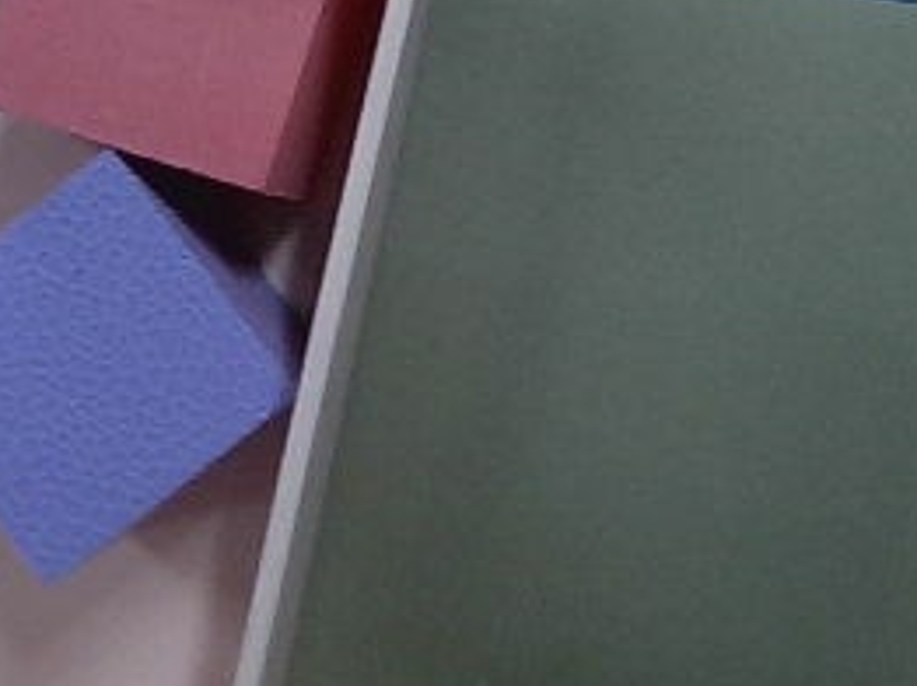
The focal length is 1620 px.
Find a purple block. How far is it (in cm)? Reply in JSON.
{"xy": [82, 369], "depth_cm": 31.1}
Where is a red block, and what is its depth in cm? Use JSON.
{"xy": [169, 29], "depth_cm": 31.5}
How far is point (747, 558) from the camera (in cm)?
36.9
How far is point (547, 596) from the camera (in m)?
0.37
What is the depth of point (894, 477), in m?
0.37
